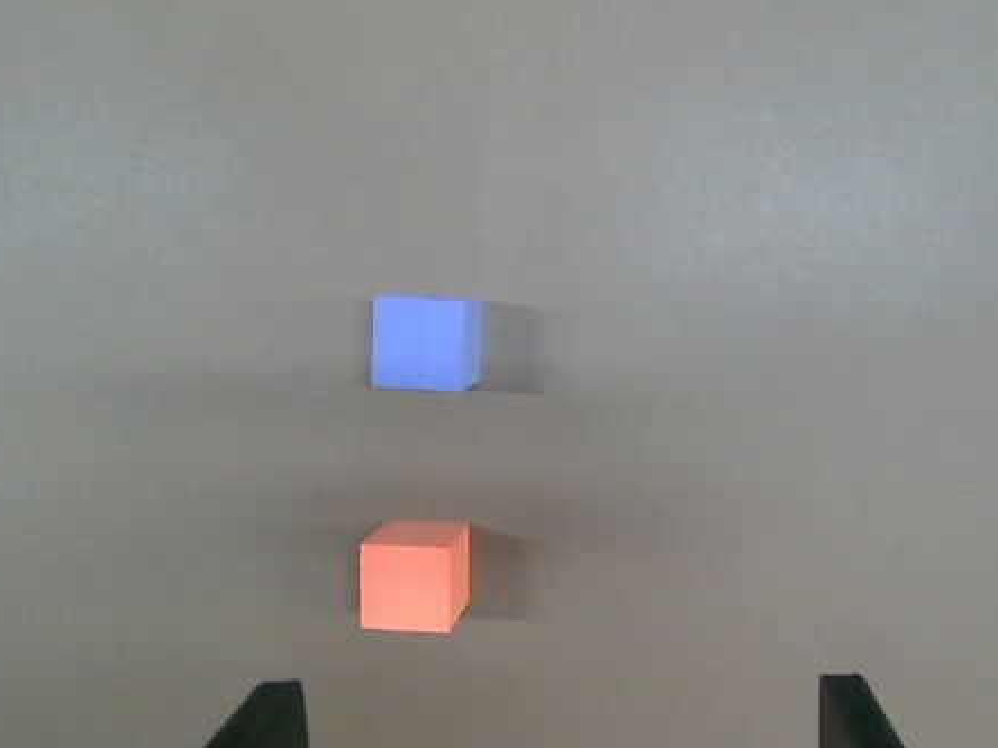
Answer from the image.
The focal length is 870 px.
(1) Which of the orange block at (414, 562) or the blue block at (423, 338) has the larger y coordinate if y increases downward in the image?
Solution: The orange block
(2) If a gradient fades the image to black at its top edge, which of the blue block at (423, 338) or the orange block at (414, 562) would be dimmed more?
Solution: The blue block
